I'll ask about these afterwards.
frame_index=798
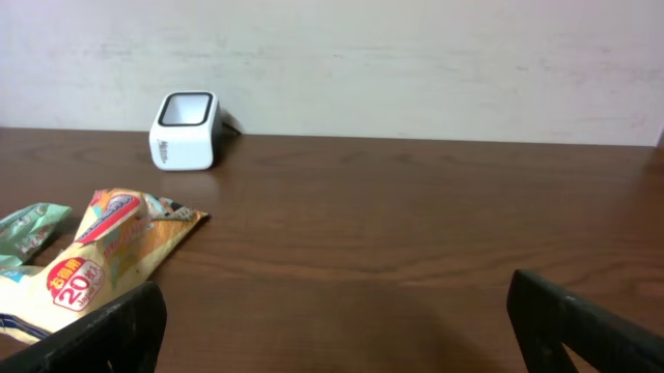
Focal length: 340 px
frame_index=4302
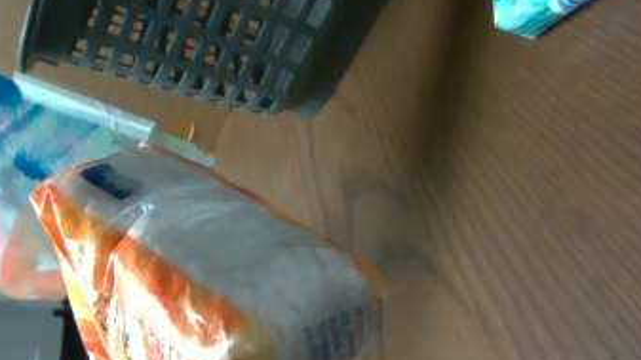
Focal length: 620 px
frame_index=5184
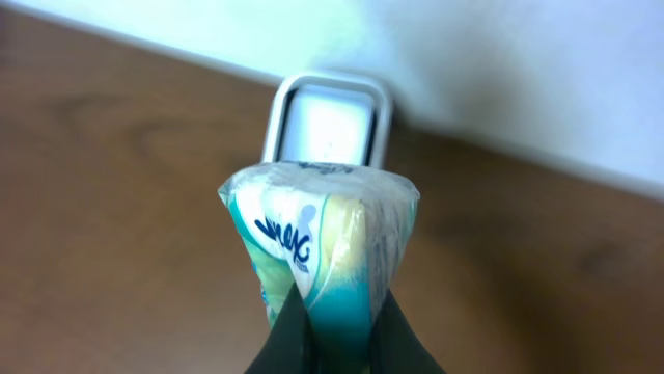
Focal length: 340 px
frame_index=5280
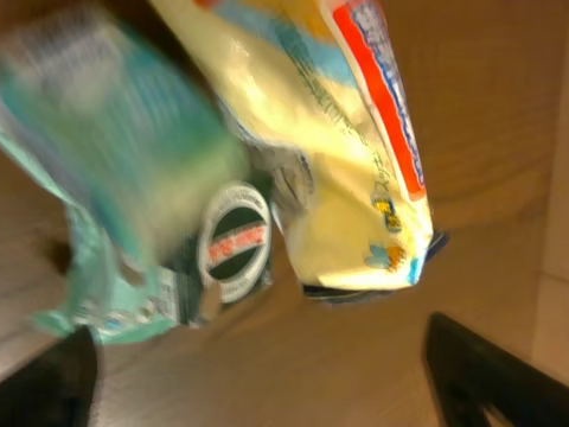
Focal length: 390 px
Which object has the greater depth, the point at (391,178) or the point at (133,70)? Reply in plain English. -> It would be the point at (391,178).
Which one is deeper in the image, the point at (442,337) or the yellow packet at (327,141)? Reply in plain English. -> The yellow packet at (327,141), I'd say.
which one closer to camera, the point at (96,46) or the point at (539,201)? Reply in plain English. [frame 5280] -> It's the point at (96,46).
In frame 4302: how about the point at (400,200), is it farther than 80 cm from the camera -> no
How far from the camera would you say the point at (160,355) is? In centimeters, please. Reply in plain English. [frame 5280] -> I'd say 21.0 cm.
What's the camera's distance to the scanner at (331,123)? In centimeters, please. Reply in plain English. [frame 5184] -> About 24.3 cm from the camera.
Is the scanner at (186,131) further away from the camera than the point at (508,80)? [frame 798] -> no
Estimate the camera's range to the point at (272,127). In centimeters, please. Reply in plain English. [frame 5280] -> Maybe 16.5 cm.
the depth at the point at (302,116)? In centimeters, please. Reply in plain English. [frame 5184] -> Its depth is about 24.4 cm.
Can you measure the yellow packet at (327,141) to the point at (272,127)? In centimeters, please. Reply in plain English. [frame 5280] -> roughly 2.4 cm
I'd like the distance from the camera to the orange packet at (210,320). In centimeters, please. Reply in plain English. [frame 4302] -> I'd say 6.6 cm.
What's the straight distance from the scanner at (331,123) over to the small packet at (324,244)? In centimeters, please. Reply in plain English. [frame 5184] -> ~18.4 cm
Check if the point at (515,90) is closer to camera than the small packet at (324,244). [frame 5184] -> no
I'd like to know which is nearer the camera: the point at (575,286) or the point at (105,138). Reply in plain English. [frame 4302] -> The point at (575,286), I think.
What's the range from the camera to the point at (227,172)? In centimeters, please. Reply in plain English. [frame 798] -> About 49.4 cm from the camera.
